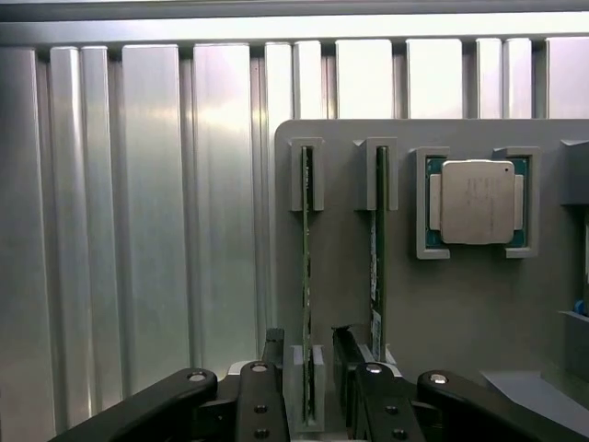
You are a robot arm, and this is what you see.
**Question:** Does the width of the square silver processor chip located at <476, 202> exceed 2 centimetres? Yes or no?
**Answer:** yes

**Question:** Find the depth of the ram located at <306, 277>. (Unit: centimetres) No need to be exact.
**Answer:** about 18 centimetres

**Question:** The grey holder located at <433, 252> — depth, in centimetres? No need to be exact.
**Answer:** about 19 centimetres

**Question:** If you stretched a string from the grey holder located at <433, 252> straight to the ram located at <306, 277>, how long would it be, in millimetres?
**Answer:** about 67 millimetres

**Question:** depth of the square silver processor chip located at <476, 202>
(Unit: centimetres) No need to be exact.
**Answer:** about 18 centimetres

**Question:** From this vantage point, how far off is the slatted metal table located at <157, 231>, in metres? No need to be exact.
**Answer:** about 0.20 metres

